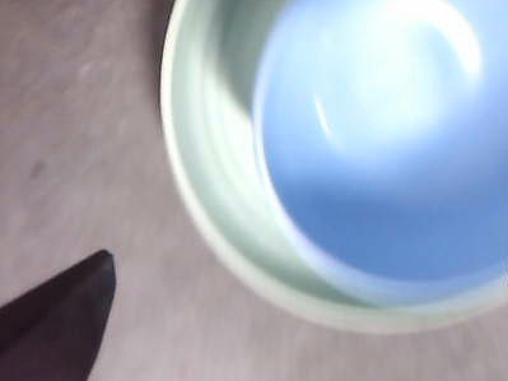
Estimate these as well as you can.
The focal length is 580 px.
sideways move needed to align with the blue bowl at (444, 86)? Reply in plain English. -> The left/right displacement of the blue bowl at (444, 86) relative to the tool tip is 2.1 in right.
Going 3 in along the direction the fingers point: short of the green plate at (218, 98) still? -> yes
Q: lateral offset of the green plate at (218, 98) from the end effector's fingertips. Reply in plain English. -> The lateral offset of the green plate at (218, 98) from the gripper fingertips is 1.5 in left.
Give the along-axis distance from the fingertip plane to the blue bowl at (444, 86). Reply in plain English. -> The axial distance from the jaws to the blue bowl at (444, 86) is 4.9 in.
